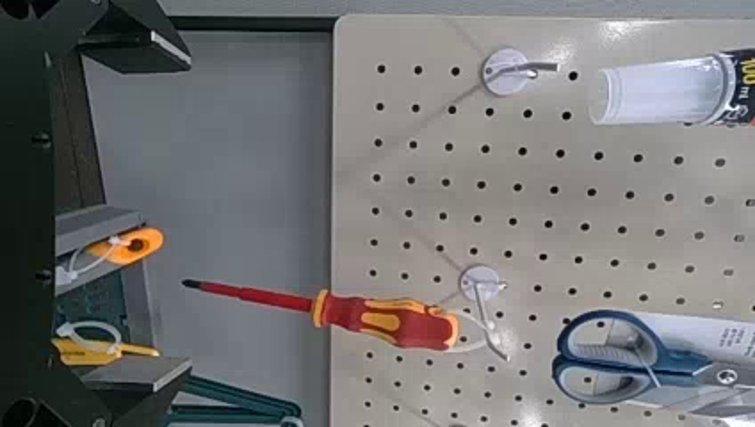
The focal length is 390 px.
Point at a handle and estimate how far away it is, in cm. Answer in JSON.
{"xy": [412, 324], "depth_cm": 25.2}
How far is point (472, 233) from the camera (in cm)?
32.8
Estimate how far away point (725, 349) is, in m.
0.237
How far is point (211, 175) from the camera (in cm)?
38.5
